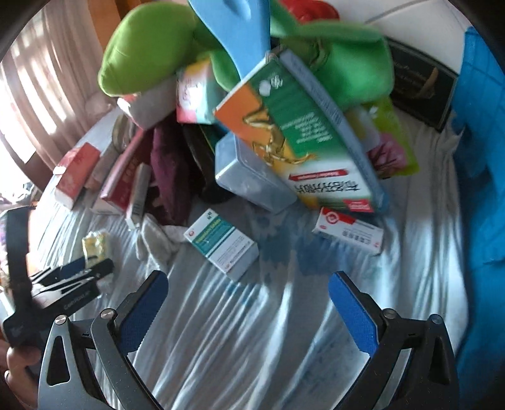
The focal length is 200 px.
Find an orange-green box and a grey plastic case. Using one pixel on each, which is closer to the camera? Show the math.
Orange-green box: pixel (303, 145), depth ≈ 11.9 cm
Grey plastic case: pixel (249, 177), depth ≈ 15.3 cm
Comparison: 11.9 < 15.3
Answer: orange-green box
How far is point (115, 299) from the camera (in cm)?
16.7
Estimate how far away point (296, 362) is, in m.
0.109
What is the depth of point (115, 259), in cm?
19.7
